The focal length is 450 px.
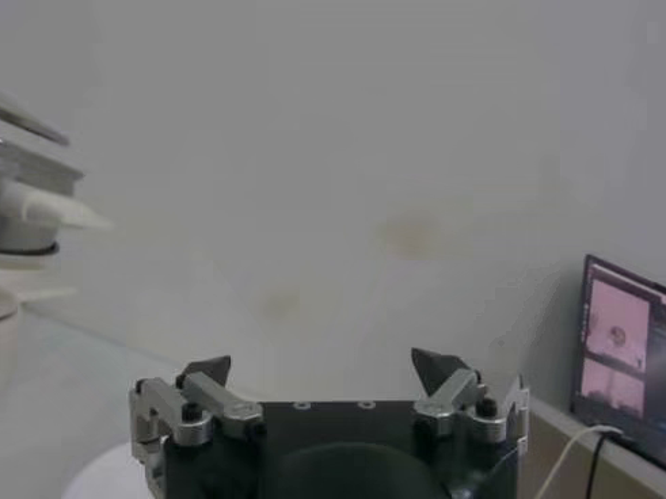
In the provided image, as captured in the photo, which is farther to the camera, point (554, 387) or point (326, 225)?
point (554, 387)

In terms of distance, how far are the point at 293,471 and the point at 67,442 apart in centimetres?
34.2

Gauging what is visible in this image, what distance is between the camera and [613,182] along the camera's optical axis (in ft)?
2.54

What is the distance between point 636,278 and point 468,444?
0.75m

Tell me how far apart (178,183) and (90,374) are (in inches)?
11.52

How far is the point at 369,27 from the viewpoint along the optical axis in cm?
68.1

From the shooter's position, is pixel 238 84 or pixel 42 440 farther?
pixel 238 84

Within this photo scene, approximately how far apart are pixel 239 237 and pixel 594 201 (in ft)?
1.92

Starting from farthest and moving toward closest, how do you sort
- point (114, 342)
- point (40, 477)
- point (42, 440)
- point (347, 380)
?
point (347, 380) > point (114, 342) > point (42, 440) > point (40, 477)

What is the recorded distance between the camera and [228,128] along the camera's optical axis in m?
0.66

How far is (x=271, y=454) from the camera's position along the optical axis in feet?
0.44

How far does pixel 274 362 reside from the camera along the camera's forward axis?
2.227ft

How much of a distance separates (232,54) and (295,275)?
339 millimetres

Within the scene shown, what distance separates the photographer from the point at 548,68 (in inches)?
29.08

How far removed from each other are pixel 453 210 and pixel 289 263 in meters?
0.27

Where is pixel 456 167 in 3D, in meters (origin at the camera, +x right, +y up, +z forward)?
(0.192, 0.129, 0.720)

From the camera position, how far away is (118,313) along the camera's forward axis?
0.63 m

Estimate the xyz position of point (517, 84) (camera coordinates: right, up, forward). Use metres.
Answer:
(0.291, 0.261, 0.731)

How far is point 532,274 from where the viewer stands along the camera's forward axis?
2.477 ft

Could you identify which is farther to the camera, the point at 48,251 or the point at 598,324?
the point at 598,324

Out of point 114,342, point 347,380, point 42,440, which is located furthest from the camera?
point 347,380

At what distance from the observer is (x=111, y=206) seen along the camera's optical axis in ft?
2.09

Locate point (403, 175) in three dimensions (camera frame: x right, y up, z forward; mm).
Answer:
(108, 114, 704)
